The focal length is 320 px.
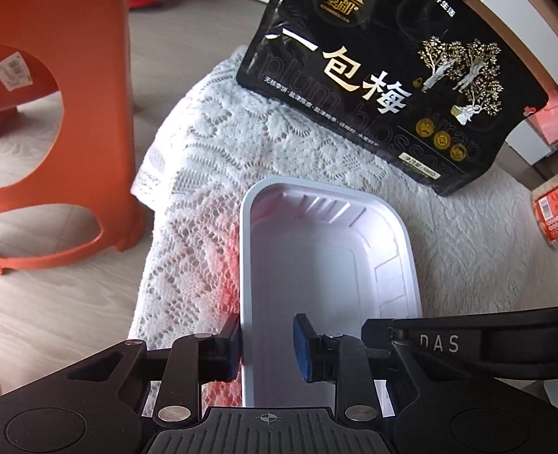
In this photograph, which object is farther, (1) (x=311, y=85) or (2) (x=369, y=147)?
(2) (x=369, y=147)

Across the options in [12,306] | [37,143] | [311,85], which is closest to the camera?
[311,85]

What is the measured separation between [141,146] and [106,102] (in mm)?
429

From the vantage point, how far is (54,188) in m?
0.319

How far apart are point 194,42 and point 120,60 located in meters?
0.796

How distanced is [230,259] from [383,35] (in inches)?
7.60

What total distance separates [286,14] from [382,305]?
21.9 centimetres

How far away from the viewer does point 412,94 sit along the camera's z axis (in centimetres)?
22.3

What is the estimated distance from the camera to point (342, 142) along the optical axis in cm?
27.3

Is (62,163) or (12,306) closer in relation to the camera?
(62,163)

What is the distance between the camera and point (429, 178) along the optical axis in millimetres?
283

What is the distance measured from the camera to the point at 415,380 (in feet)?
0.223

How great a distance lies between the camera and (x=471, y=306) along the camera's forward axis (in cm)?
26.0

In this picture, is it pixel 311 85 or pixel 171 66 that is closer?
pixel 311 85

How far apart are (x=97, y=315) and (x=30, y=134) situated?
473 millimetres

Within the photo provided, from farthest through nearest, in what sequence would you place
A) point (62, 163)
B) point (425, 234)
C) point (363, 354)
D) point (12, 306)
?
1. point (12, 306)
2. point (62, 163)
3. point (425, 234)
4. point (363, 354)

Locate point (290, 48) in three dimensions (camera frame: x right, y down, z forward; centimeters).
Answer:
(1.0, -14.0, 22.0)

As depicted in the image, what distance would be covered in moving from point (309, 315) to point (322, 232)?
0.182ft

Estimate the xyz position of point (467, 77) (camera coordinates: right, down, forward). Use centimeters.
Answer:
(15.2, -12.2, 20.2)

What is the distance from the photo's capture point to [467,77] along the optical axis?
0.664ft

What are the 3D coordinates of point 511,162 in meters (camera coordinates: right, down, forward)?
(1.438, -0.419, 1.541)

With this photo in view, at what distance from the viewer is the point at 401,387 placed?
7.5cm

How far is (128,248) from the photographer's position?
0.545m
